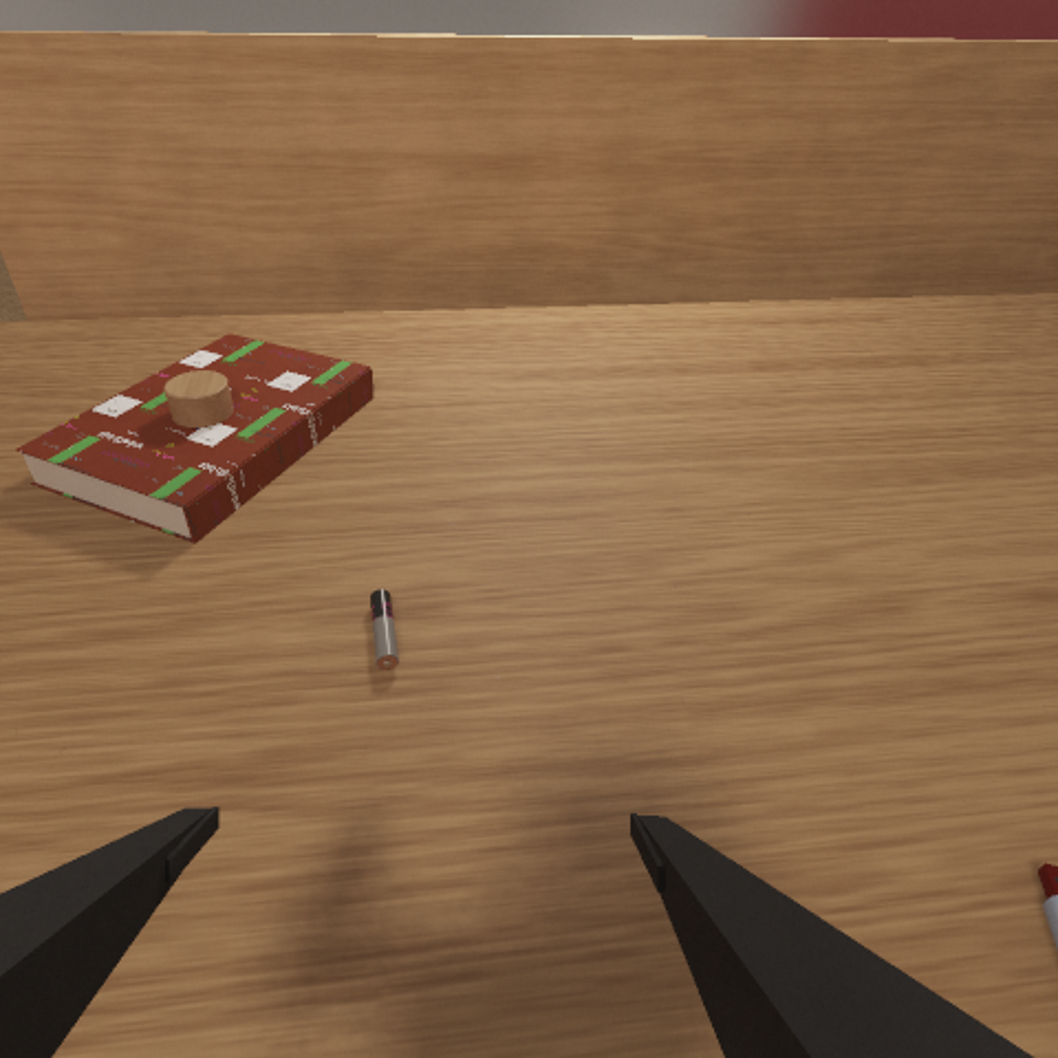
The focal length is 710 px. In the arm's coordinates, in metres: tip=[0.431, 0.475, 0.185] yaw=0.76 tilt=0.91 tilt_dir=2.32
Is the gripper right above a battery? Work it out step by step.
Battery: pixel (384, 631)
Spot straight below the gripper: (436, 1041)
Error right in the image ≈ -0.034 m
Error up in the image ≈ 0.158 m
Image right, in the arm's axes = (cos(yaw), sin(yaw)) = (cos(0.76), sin(0.76)) = (0.725, 0.689)
Image up, in the arm's axes = (-sin(yaw), cos(yaw)) = (-0.689, 0.725)
Move = error right * image right + error up * image up = -0.034 * (0.725, 0.689) + 0.158 * (-0.689, 0.725) = (-0.134, 0.091) m
Target = tip + move = (0.431, 0.475) + (-0.134, 0.091) = (0.297, 0.566) m
Distance to move = sqrt((-0.134)^2 + 0.091^2) = 0.162 m
Lined up (within 0.02 m)? 0.162 >= 0.02, so no
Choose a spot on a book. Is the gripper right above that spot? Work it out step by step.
Book: pixel (199, 463)
Spot straight below the gripper: (436, 1041)
Error right in the image ≈ -0.153 m
Error up in the image ≈ 0.273 m
Image right, in the arm's axes = (cos(yaw), sin(yaw)) = (cos(0.76), sin(0.76)) = (0.725, 0.689)
Image up, in the arm's axes = (-sin(yaw), cos(yaw)) = (-0.689, 0.725)
Move = error right * image right + error up * image up = -0.153 * (0.725, 0.689) + 0.273 * (-0.689, 0.725) = (-0.299, 0.093) m
Target = tip + move = (0.431, 0.475) + (-0.299, 0.093) = (0.132, 0.568) m
Distance to move = sqrt((-0.299)^2 + 0.093^2) = 0.313 m
Lined up (within 0.02 m)? 0.313 >= 0.02, so no
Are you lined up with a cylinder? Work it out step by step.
Cylinder: pixel (199, 400)
Spot straight below the gripper: (436, 1041)
Error right in the image ≈ -0.161 m
Error up in the image ≈ 0.313 m
Image right, in the arm's axes = (cos(yaw), sin(yaw)) = (cos(0.76), sin(0.76)) = (0.725, 0.689)
Image up, in the arm's axes = (-sin(yaw), cos(yaw)) = (-0.689, 0.725)
Move = error right * image right + error up * image up = -0.161 * (0.725, 0.689) + 0.313 * (-0.689, 0.725) = (-0.332, 0.116) m
Target = tip + move = (0.431, 0.475) + (-0.332, 0.116) = (0.099, 0.591) m
Distance to move = sqrt((-0.332)^2 + 0.116^2) = 0.352 m
Lined up (within 0.02 m)? 0.352 >= 0.02, so no
